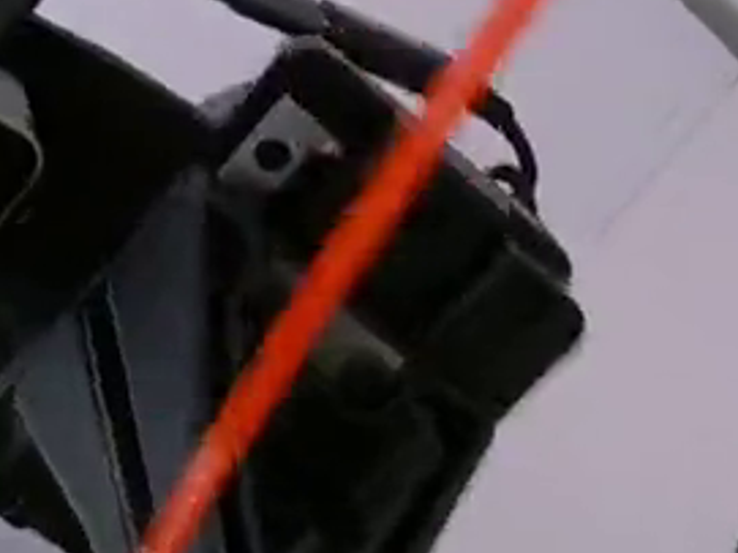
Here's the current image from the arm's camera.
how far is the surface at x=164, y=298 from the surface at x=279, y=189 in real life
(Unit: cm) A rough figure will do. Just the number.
3

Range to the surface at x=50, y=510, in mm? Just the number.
188

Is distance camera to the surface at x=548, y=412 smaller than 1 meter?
yes

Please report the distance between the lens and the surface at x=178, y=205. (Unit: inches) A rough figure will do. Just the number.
7

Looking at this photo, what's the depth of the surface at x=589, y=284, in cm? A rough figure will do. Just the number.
89

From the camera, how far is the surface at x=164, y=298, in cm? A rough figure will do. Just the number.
16

